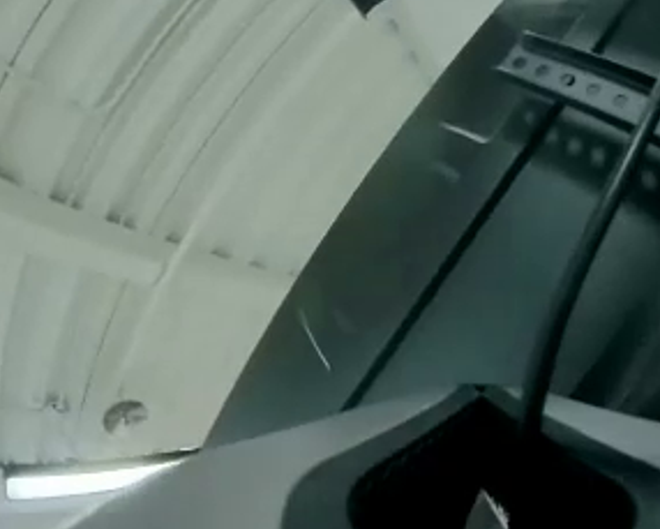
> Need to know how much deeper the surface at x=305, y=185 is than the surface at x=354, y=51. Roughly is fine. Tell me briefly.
Roughly 0.4m farther from the camera.
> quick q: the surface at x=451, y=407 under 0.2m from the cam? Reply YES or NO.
YES
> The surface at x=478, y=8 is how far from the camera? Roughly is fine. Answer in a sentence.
Its depth is about 1.4m.
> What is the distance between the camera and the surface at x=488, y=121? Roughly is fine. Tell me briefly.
Roughly 0.2m.
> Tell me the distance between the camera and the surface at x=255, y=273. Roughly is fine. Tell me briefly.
1.9m.
